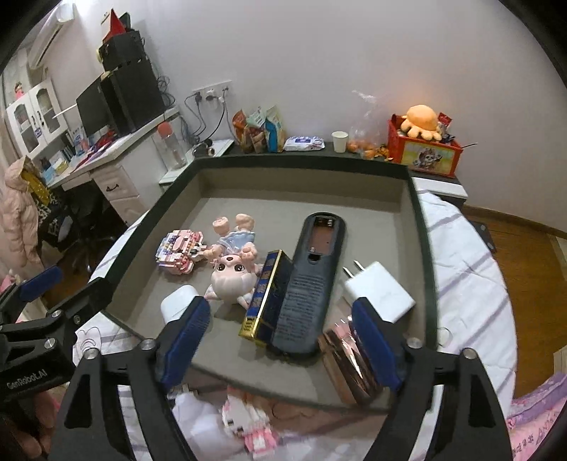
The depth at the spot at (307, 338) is 15.1 centimetres.
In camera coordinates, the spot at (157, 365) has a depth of 6.2 centimetres.
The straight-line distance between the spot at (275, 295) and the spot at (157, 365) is 11.3 centimetres.
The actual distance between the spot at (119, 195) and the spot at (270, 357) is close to 112.9 centimetres.
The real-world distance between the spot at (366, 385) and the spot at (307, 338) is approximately 6.1 centimetres.
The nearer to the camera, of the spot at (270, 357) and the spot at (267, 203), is the spot at (270, 357).
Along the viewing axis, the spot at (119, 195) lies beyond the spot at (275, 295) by 71.0 centimetres.
